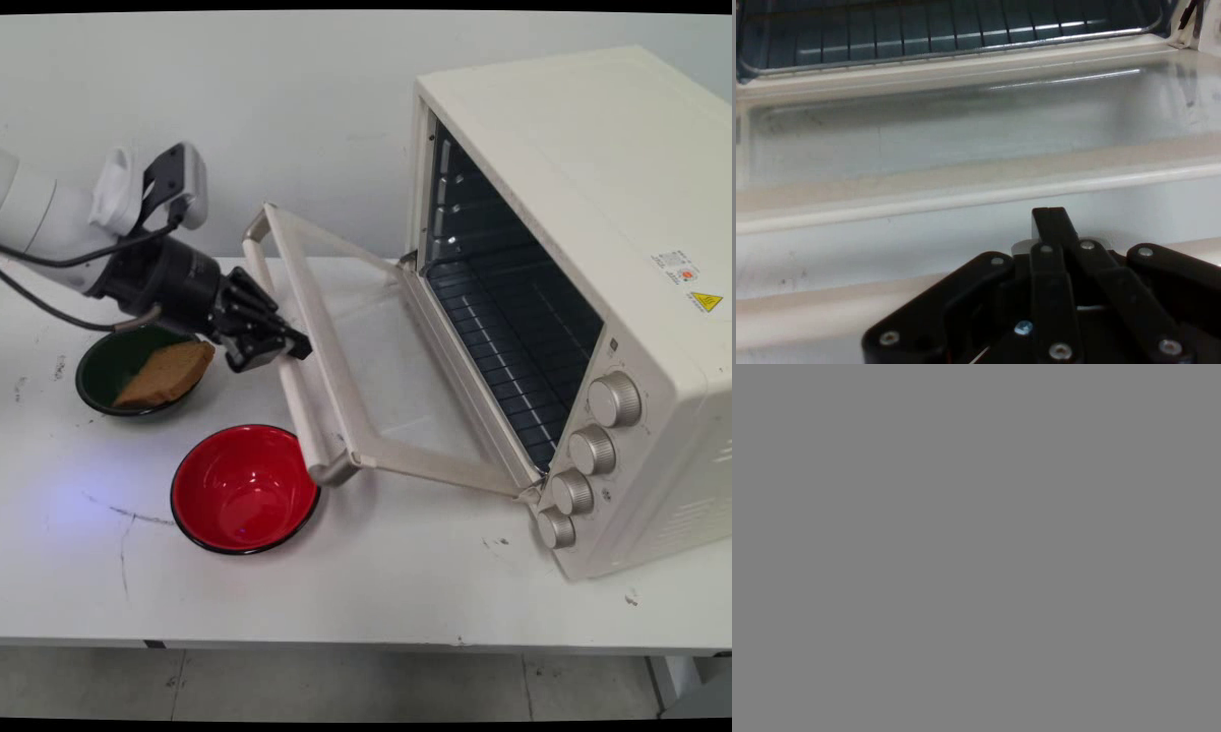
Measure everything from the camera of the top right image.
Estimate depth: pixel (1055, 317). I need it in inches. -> Approx. 4.2 in
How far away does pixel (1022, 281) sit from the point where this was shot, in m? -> Approx. 0.137 m
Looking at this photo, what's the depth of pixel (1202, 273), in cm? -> Approx. 13.3 cm
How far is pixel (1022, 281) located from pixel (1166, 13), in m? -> Approx. 0.361 m
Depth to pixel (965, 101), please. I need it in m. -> Approx. 0.406 m
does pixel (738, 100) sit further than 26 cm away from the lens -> Yes
